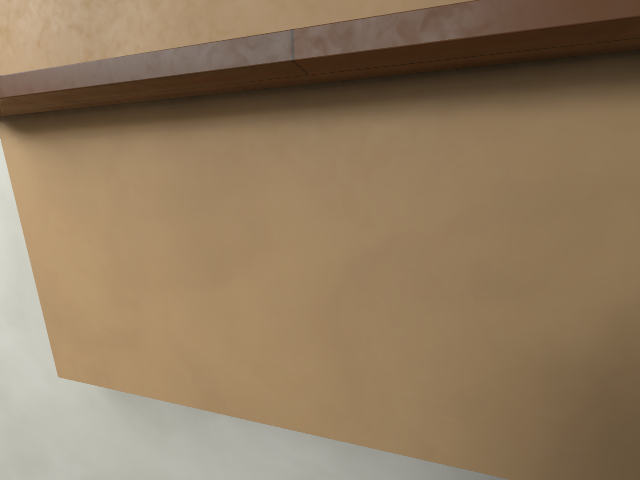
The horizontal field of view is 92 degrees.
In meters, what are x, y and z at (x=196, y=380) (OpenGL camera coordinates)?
(-0.313, -0.356, -0.784)

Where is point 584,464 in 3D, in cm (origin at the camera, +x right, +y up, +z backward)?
(47.8, -40.6, -55.9)

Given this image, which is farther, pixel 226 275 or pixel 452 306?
pixel 226 275

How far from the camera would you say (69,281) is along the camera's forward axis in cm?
83.5

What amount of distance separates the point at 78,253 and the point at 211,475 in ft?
2.547

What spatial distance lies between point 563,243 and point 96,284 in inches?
40.49

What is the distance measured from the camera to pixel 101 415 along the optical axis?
1057 millimetres

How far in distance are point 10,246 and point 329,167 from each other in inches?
43.72

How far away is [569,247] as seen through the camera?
1.609 ft

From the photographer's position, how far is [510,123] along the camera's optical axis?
1.561 ft

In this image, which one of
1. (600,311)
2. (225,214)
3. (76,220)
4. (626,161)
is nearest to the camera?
(626,161)

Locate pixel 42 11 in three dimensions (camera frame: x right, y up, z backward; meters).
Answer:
(-0.601, 0.495, -0.669)

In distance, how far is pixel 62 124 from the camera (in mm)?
723

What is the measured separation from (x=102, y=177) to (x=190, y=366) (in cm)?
50.3

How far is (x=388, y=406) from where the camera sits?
2.117ft

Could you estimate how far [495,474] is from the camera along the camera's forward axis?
2.007 feet

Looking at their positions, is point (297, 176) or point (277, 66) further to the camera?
point (297, 176)

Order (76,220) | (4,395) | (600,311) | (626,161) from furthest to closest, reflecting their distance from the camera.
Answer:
(4,395) → (76,220) → (600,311) → (626,161)

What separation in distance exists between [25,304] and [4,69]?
0.733 m

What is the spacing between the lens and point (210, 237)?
0.677m

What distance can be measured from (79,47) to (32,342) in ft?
3.276

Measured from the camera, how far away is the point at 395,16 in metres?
0.384

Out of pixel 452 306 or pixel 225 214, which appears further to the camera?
pixel 225 214
